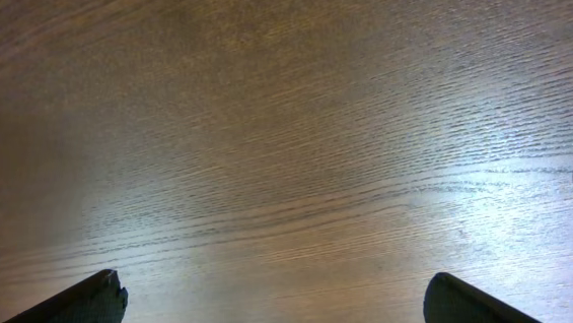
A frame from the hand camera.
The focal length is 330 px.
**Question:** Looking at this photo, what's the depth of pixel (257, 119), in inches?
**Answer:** about 8.2 inches

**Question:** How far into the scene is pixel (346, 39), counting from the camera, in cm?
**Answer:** about 18.1 centimeters

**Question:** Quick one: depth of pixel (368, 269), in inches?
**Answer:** about 10.4 inches

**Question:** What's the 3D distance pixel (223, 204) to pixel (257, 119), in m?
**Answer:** about 0.074 meters

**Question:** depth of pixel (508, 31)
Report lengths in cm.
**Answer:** about 17.5 centimeters

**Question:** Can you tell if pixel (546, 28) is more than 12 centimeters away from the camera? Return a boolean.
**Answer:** true

